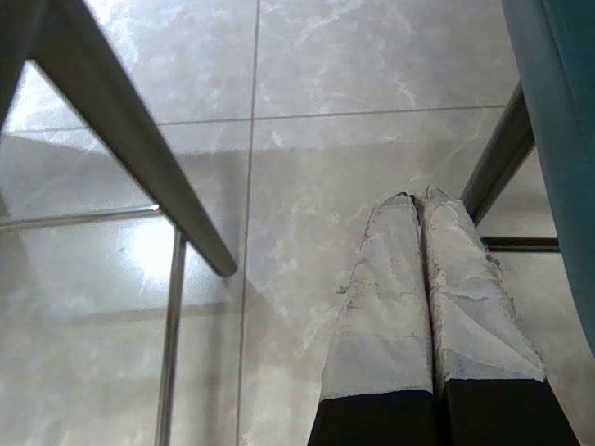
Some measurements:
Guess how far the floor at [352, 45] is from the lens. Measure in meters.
About 1.042 m.
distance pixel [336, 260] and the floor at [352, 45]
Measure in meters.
About 0.463 m.
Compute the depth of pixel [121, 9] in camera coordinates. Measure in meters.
About 1.150 m.
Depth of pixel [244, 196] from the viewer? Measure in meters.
About 0.897 m.
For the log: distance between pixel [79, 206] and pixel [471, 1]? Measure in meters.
About 0.845 m.
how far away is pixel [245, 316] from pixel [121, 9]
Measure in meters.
About 0.730 m.
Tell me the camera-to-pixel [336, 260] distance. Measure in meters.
About 0.821 m.
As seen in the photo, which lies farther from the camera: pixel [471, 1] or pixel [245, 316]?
Pixel [471, 1].
